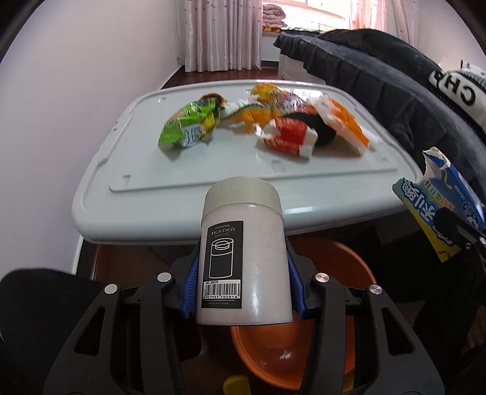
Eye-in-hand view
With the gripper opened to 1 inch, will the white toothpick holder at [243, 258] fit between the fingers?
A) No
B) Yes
A) No
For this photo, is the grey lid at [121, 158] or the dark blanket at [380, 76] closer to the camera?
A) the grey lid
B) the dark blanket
A) the grey lid
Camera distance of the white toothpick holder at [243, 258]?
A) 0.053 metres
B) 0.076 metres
B) 0.076 metres
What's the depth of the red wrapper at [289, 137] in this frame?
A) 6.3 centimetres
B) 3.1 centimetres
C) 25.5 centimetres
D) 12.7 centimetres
C) 25.5 centimetres
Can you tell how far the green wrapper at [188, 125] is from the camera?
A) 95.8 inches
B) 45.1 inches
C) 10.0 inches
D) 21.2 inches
C) 10.0 inches
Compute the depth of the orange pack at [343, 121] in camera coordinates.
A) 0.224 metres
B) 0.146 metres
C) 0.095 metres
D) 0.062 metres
A) 0.224 metres
